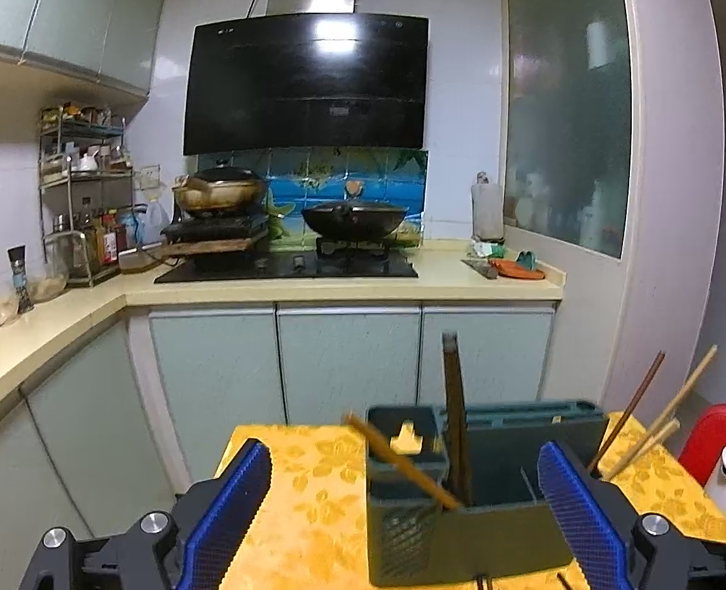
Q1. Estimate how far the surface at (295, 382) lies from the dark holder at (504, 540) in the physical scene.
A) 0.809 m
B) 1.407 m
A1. A)

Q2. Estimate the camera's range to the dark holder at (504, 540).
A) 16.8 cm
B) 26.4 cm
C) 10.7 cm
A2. B)

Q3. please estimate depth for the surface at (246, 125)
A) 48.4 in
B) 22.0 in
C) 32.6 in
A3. A)

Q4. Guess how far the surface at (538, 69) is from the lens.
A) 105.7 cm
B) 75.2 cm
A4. A)

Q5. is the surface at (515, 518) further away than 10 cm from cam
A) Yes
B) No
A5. A)

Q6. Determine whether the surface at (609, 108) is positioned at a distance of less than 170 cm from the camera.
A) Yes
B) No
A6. A)

